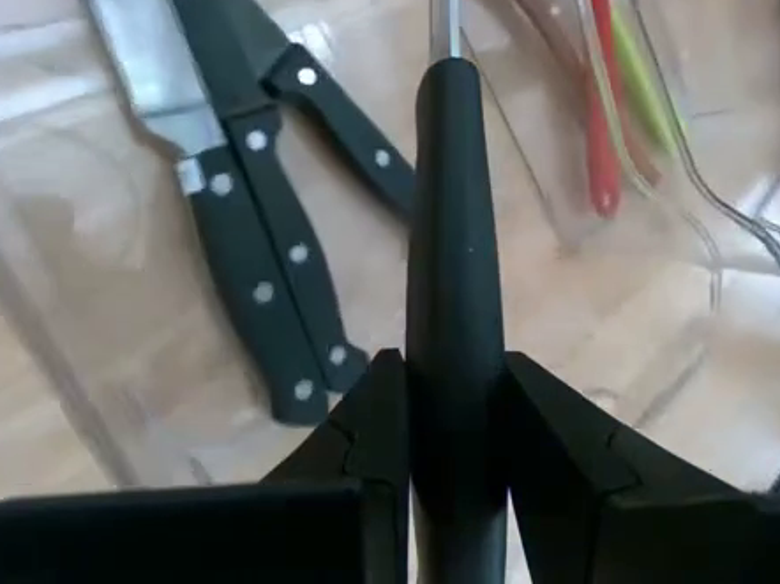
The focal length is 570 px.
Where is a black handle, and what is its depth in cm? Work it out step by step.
Pixel: (240, 256)
Edge pixels: (199, 153), (305, 425)
Size in the image = √((305 − 199)² + (425 − 153)²) = 292 px
Actual size ≈ 9.6 cm
Distance from the camera = focal length × actual size ÷ size in the image = 570 × 9.6 ÷ 292 = 18.7 cm
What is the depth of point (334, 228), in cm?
21.9
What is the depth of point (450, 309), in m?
0.094
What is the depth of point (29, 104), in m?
0.161
